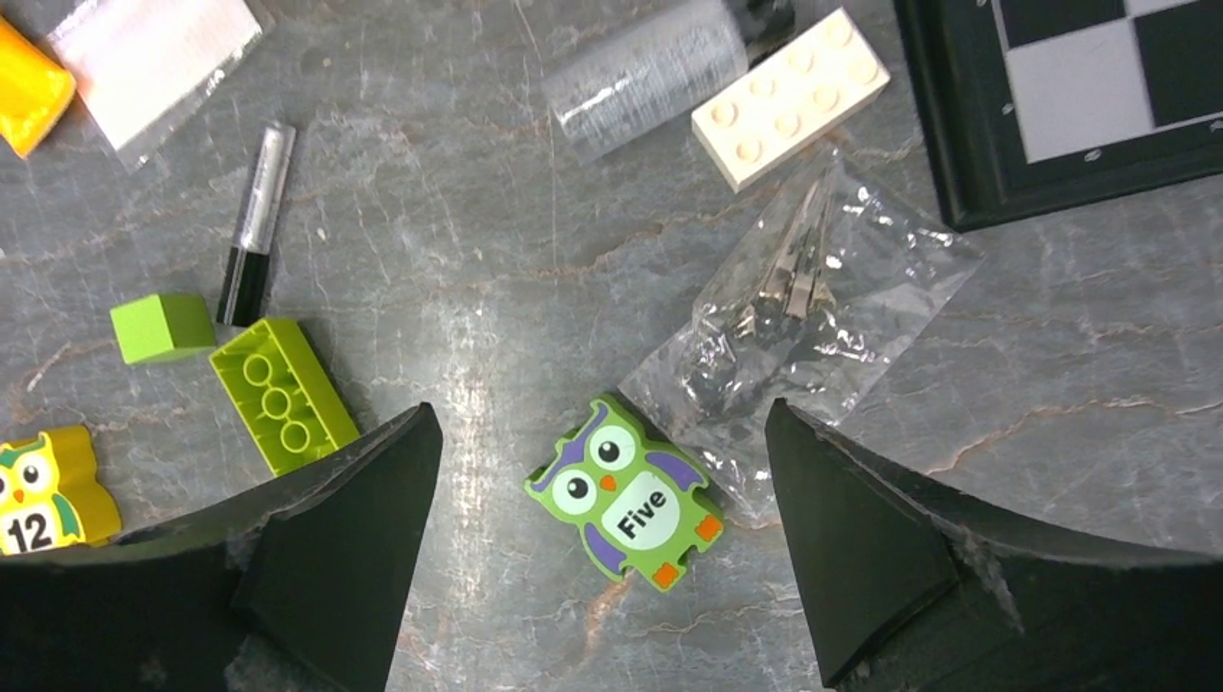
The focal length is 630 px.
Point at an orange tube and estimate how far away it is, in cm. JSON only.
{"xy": [36, 82], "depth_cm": 27.6}
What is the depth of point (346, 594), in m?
0.096
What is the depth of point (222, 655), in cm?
6.6
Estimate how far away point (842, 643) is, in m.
0.102
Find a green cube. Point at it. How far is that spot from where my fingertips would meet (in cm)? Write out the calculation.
Where the fingertips would meet: at (601, 418), depth ≈ 15.0 cm
Green cube: at (163, 323), depth ≈ 25.8 cm
Forward = object depth − fingertip depth = 25.8 − 15.0 = 10.8 cm
Right of the fingertips ≈ -18.4 cm
Down from the fingertips ≈ -2.7 cm
Straight-line distance = √(forward² + right² + down²) = √(10.8² + (-18.4)² + (-2.7)²) = 21.5 cm
